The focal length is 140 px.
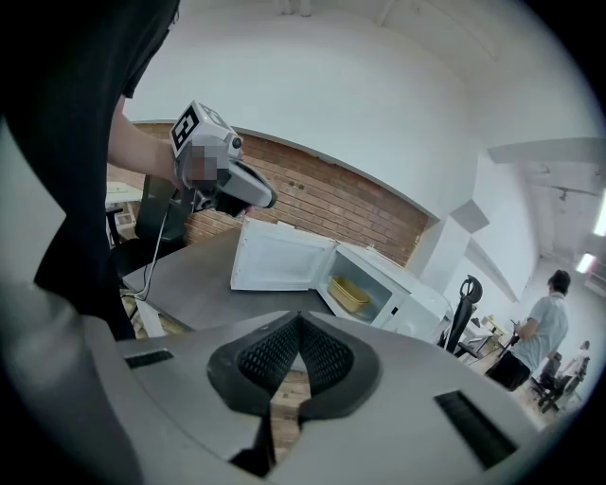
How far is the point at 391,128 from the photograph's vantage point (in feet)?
2.302

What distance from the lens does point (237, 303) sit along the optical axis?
0.401m

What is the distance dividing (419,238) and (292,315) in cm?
136.2

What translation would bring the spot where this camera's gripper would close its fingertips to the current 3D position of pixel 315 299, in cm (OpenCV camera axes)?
(5.7, 19.1, 46.0)

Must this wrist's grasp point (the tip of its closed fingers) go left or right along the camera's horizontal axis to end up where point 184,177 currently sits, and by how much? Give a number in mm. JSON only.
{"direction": "left", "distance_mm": 144}

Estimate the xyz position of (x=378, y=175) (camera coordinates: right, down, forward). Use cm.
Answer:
(46.5, -40.8, 79.0)

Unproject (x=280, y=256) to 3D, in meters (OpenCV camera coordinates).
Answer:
(-0.079, 0.053, 0.490)

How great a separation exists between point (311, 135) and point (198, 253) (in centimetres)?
87.1

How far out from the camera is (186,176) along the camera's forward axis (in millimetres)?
142

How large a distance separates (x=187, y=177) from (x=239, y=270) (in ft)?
1.103

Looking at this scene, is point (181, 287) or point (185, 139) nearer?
point (185, 139)

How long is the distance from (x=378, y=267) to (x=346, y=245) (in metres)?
0.168

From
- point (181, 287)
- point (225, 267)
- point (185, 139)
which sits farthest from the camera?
point (225, 267)

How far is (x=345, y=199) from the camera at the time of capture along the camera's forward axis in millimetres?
962

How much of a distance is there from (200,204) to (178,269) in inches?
15.44

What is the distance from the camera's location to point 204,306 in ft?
1.102

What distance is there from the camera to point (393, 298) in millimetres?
338

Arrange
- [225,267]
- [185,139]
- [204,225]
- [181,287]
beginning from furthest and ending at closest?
[204,225]
[225,267]
[181,287]
[185,139]

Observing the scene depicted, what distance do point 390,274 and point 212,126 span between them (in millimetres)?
527

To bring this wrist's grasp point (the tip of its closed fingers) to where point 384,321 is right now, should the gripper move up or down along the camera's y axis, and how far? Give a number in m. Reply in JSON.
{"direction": "down", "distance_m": 0.173}

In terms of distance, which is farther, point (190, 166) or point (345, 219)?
point (345, 219)

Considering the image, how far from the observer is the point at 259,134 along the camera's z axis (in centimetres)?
77.5

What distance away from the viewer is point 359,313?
1.630 ft

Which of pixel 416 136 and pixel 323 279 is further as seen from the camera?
pixel 416 136

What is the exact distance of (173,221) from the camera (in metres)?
0.847

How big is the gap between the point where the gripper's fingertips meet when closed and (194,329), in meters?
0.342

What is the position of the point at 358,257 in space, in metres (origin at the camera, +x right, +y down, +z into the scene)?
(0.188, 0.056, 0.473)
